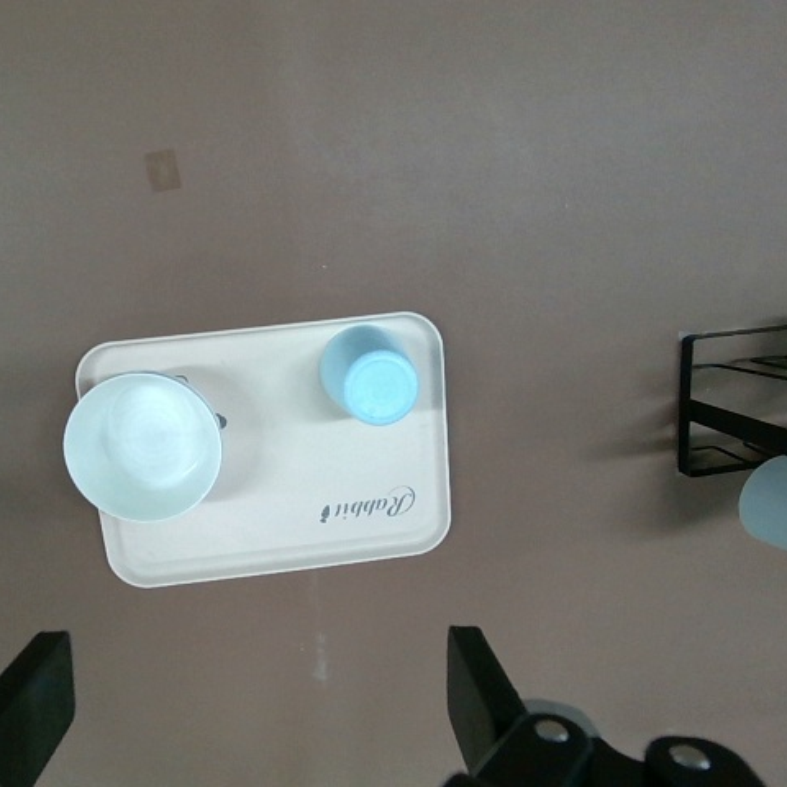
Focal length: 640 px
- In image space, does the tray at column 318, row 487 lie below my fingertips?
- No.
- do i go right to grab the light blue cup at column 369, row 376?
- Yes.
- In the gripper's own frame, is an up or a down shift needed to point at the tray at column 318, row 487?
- Down.
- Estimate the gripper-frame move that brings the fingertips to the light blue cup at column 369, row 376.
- Right 5.8 centimeters, up 5.4 centimeters and forward 30.2 centimeters.
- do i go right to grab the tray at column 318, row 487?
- Yes.
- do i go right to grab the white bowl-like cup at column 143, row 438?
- No.
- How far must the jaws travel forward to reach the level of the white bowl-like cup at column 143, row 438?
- Approximately 35.9 centimeters.
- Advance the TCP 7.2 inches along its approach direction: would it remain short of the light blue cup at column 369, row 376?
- Yes.
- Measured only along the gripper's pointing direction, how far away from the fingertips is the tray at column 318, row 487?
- Approximately 39.5 centimeters.
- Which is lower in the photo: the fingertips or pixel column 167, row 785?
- Pixel column 167, row 785.
